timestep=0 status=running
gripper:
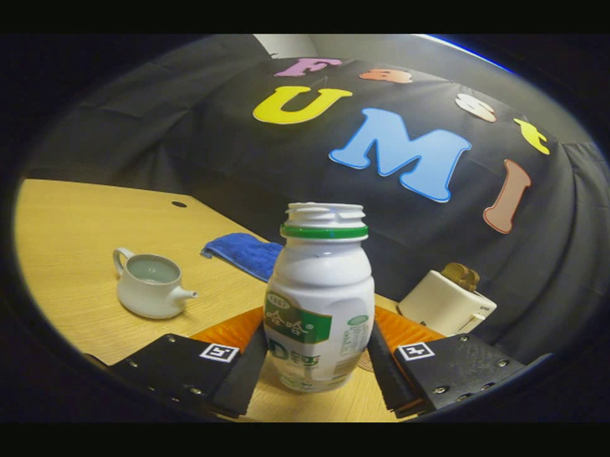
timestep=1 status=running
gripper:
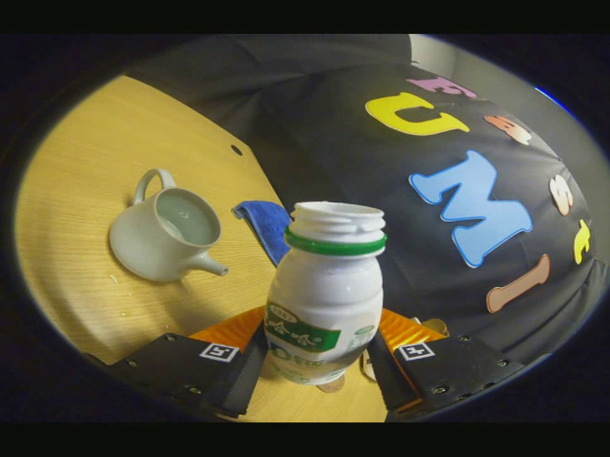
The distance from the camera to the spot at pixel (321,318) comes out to 7.3 cm.
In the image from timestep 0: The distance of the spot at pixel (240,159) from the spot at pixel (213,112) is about 25.8 cm.
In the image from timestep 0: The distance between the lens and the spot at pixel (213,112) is 48.7 cm.
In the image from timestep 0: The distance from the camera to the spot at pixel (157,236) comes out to 30.6 cm.
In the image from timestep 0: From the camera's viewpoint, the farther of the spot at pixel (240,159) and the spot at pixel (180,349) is the spot at pixel (240,159).
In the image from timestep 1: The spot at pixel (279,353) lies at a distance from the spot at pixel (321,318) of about 5.2 cm.
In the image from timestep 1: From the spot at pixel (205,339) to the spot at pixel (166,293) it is 8.1 cm.
